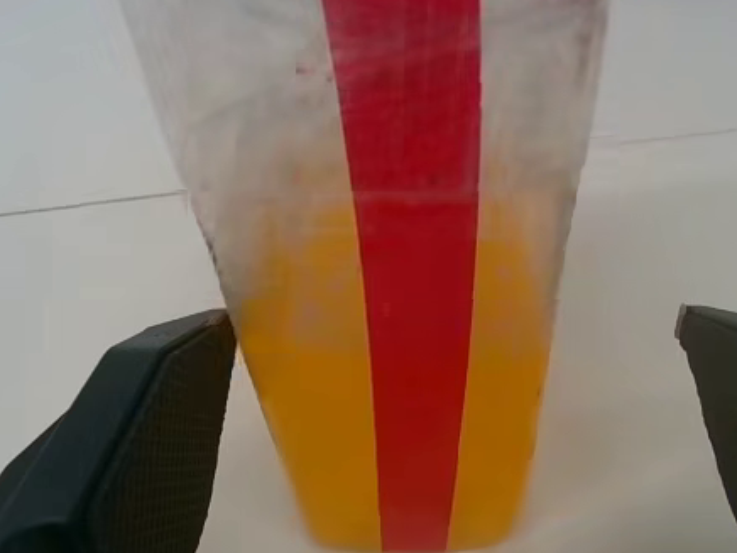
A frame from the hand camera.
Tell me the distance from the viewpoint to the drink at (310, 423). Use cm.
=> 9.2
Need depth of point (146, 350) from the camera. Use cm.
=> 7.6
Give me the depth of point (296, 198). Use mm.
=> 74
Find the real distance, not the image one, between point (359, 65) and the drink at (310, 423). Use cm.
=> 4.9
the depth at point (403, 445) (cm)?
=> 9.2
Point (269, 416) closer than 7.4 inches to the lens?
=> yes
